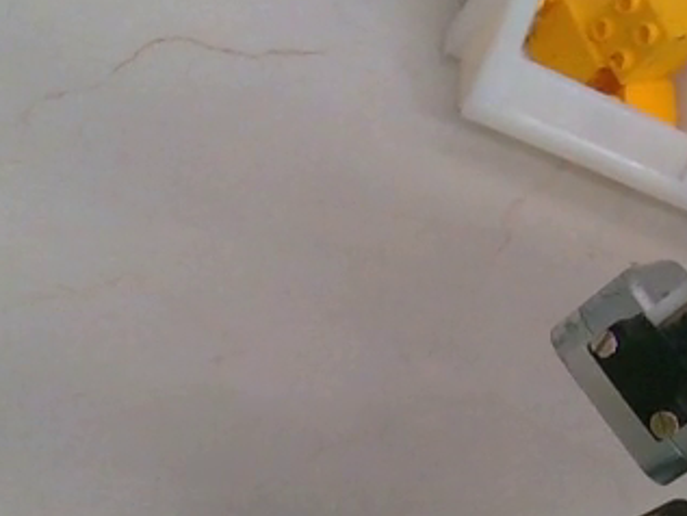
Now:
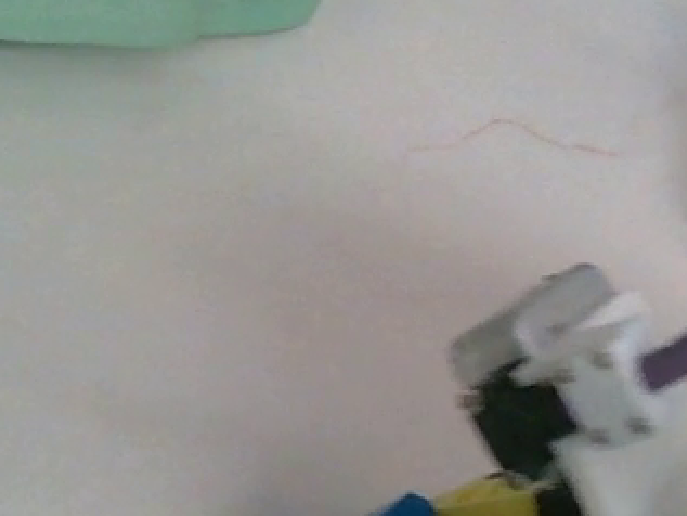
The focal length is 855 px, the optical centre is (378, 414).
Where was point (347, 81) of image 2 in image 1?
out of view
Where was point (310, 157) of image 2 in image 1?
out of view
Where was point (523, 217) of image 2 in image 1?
[213, 156]
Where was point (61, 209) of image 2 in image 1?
out of view
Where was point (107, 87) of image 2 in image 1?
out of view
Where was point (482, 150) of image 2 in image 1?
[141, 82]
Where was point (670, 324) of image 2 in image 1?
[430, 243]
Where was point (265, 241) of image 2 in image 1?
out of view
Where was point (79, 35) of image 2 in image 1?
out of view
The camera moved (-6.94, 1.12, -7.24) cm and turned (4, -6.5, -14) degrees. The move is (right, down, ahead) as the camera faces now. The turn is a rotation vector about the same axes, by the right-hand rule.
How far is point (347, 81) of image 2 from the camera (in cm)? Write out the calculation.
Same point in image 1: out of view, so can't triangulate
Depth by eye ~ 37.1 cm
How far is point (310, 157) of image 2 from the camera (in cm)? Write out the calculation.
Same point in image 1: out of view, so can't triangulate
Depth by eye ~ 35.2 cm
